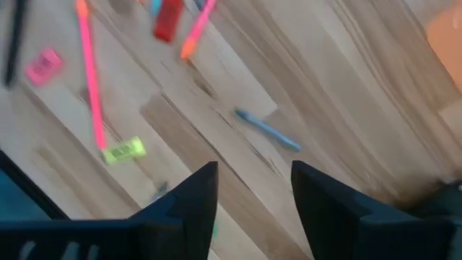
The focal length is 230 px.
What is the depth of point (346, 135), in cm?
26.7
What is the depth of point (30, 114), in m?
0.292
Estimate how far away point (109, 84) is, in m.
0.276
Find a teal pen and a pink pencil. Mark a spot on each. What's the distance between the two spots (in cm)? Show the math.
Teal pen: pixel (244, 115), depth ≈ 27.1 cm
Pink pencil: pixel (84, 36), depth ≈ 26.4 cm
Offset across the image ≈ 20.4 cm
Depth offset = 27.1 − 26.4 = 0.7 cm
Straight-line distance = √(offset across the image² + depth offset²) = √(20.4² + 0.7²) = 20.4 cm
